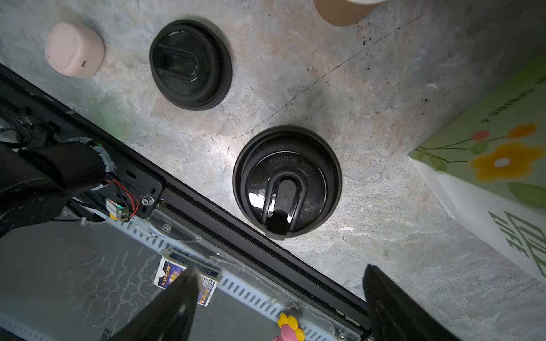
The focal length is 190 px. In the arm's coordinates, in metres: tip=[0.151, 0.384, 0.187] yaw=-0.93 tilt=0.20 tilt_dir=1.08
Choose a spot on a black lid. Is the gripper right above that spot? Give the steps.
Black lid: pixel (287, 172)
Going straight down, the gripper lands at: (284, 216)
Error right in the picture ≈ 0.002 m
Error up in the picture ≈ 0.034 m
Picture right, in the arm's axes = (cos(yaw), sin(yaw)) = (cos(-0.93), sin(-0.93)) = (0.598, -0.802)
Picture up, in the arm's axes = (-sin(yaw), cos(yaw)) = (0.802, 0.598)
Move = error right × picture right + error up × picture up = 0.002 × (0.598, -0.802) + 0.034 × (0.802, 0.598) = (0.028, 0.019) m
Goal = tip + move = (0.151, 0.384) + (0.028, 0.019) = (0.179, 0.403) m
Length of the move = √(0.028² + 0.019²) = 0.034 m
Lined up (within 0.02 m)? 0.034 ≥ 0.02, so no
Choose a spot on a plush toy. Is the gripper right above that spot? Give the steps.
Plush toy: pixel (285, 323)
Going straight down, the gripper lands at: (284, 216)
Error right in the picture ≈ -0.003 m
Error up in the picture ≈ -0.251 m
Picture right, in the arm's axes = (cos(yaw), sin(yaw)) = (cos(-0.93), sin(-0.93)) = (0.598, -0.802)
Picture up, in the arm's axes = (-sin(yaw), cos(yaw)) = (0.802, 0.598)
Move = error right × picture right + error up × picture up = -0.003 × (0.598, -0.802) + (-0.251) × (0.802, 0.598) = (-0.203, -0.148) m
Goal = tip + move = (0.151, 0.384) + (-0.203, -0.148) = (-0.052, 0.236) m
Length of the move = √((-0.203)² + (-0.148)²) = 0.251 m
Lined up (within 0.02 m)? 0.251 ≥ 0.02, so no
